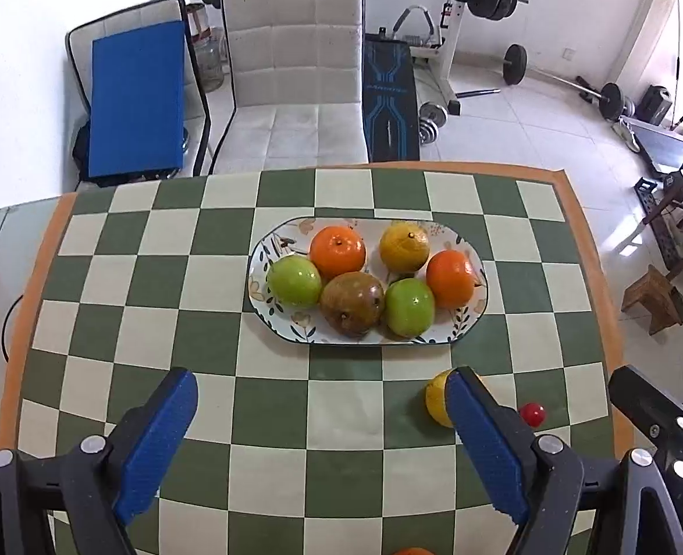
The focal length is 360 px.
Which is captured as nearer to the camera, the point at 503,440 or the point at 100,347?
the point at 503,440

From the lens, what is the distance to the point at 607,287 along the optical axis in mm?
430

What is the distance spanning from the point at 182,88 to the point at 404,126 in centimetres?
93.3

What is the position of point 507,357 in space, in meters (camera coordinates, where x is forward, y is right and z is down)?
(0.386, 0.198, 0.095)

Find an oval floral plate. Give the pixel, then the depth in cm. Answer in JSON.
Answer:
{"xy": [472, 310], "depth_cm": 38.7}

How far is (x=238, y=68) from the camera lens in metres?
0.895

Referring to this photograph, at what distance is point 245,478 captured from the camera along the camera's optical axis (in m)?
0.316

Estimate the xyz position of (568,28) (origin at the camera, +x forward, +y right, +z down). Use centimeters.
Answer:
(156.2, 154.0, -162.3)

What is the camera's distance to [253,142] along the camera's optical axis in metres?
0.933

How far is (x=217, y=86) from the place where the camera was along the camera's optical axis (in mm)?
1732

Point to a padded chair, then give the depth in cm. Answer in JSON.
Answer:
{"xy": [296, 81], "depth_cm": 95.1}

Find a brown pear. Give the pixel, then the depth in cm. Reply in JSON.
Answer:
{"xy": [353, 303], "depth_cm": 33.6}

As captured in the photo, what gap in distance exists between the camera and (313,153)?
91.5 centimetres

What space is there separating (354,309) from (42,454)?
438 millimetres

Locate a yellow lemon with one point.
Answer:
(436, 395)

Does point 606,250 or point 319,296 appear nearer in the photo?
point 319,296

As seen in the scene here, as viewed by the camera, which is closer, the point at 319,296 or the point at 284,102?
the point at 319,296

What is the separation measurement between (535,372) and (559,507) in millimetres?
383

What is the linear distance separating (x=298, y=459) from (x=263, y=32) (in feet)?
3.314

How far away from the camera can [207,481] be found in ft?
1.016

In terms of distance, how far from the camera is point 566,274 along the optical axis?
441 millimetres
